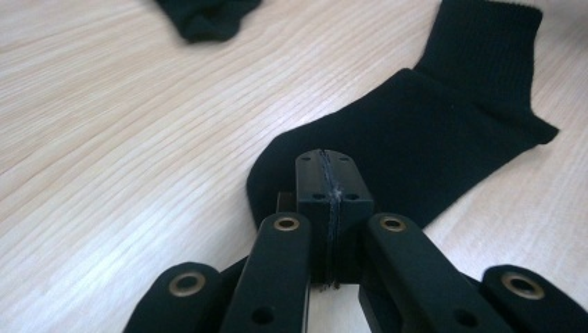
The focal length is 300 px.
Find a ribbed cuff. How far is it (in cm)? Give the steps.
Pixel: (476, 58)
Endpoints: (429, 38), (532, 59)
Span in pixels = √((532 − 429)² + (59 − 38)²) = 105 px
True span ≈ 7.2 cm
Depth = focal length × true span / span in pixels = 300 × 7.2 / 105 = 20.6 cm
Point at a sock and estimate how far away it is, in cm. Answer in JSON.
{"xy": [429, 133], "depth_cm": 17.4}
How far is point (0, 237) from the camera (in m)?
0.136
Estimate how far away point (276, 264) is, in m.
0.060
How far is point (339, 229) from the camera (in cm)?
8.0
